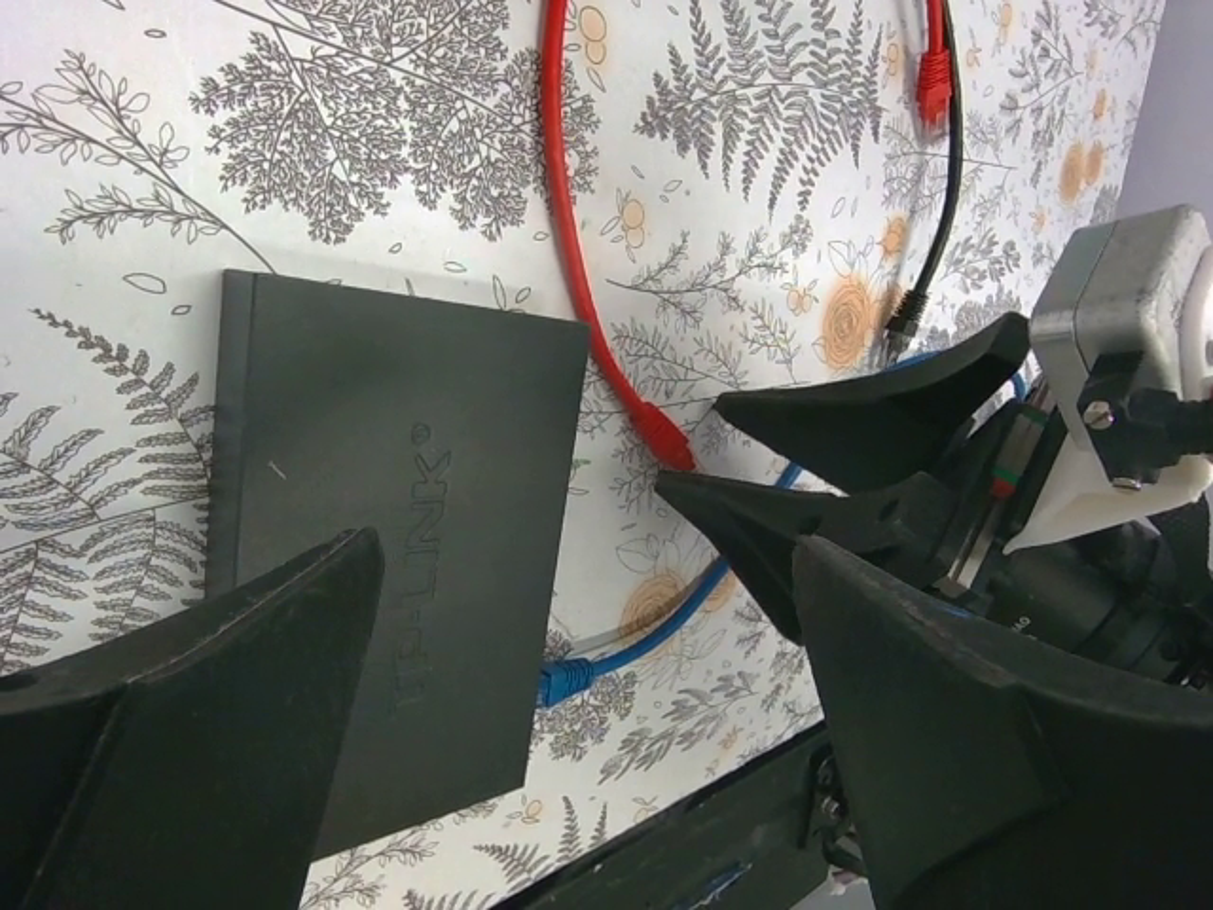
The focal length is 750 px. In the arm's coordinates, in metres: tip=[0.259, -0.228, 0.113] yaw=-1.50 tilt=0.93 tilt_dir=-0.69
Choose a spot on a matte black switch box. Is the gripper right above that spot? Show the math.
Matte black switch box: at (410, 418)
Spot straight below the gripper: (411, 480)
Error right in the picture: about 0.000 m
Error up in the picture: about 0.017 m
Picture right, in the arm's axes = (cos(yaw), sin(yaw)) = (cos(-1.50), sin(-1.50)) = (0.071, -0.997)
Picture up, in the arm's axes = (-sin(yaw), cos(yaw)) = (0.997, 0.071)
Move = error right * picture right + error up * picture up = 0.000 * (0.071, -0.997) + 0.017 * (0.997, 0.071) = (0.017, 0.001) m
Target = tip + move = (0.259, -0.228) + (0.017, 0.001) = (0.276, -0.227) m
Length of the move = sqrt(0.017^2 + 0.001^2) = 0.017 m
Lined up (within 0.02 m)? 0.017 < 0.02, so yes
